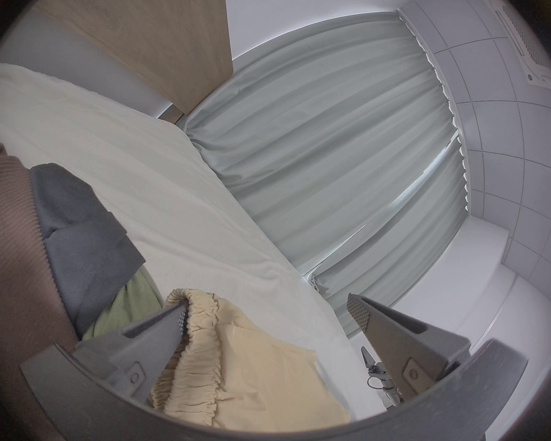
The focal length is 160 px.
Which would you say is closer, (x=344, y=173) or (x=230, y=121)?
(x=230, y=121)

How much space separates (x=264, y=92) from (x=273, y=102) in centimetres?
8.5

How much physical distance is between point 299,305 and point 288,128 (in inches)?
38.61

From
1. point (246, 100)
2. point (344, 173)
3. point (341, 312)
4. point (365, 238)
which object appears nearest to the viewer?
point (246, 100)

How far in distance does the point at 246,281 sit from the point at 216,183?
59.4cm

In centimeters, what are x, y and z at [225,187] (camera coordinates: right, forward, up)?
(-30.4, 93.2, 20.2)

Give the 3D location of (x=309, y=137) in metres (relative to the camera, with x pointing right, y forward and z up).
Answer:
(0.222, 0.938, 0.529)

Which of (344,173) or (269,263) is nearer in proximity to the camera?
(269,263)

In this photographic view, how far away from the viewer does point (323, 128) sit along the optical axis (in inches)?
36.29

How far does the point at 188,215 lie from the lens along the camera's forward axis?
0.341 metres

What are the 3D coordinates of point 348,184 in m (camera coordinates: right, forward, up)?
(0.530, 1.082, 0.260)

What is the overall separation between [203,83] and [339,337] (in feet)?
5.495

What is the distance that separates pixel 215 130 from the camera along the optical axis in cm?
83.6

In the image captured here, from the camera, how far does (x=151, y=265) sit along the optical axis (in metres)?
0.168

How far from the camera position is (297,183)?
1.042m

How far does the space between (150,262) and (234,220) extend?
1.570 feet

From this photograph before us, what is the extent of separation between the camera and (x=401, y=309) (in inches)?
59.81

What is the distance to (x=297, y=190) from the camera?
1058 millimetres

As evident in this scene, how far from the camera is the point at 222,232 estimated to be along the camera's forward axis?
457mm

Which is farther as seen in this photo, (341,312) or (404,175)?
(341,312)

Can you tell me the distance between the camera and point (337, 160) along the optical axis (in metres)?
1.013

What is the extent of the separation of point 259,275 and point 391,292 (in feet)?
6.222

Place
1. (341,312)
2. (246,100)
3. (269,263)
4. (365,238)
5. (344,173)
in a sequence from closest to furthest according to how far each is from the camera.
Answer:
(269,263) → (246,100) → (344,173) → (365,238) → (341,312)
